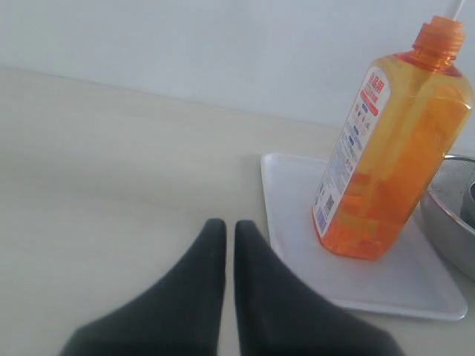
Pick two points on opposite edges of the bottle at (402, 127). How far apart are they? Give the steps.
Physical size ≈ 24.2 cm
Opposite edges: (346, 255), (450, 19)
Apparent size = √((450 - 346)² + (255 - 19)²) = 258 px
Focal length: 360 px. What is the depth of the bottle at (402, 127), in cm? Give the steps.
Depth = focal length × physical size / apparent size = 360 × 24.2 / 258 = 33.8 cm
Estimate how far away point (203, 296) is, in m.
0.07
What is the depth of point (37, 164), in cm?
42.8
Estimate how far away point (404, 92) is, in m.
0.30
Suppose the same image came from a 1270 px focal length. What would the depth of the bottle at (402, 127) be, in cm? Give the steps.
Depth = focal length × physical size / apparent size = 1270 × 24.2 / 258 = 119.1 cm
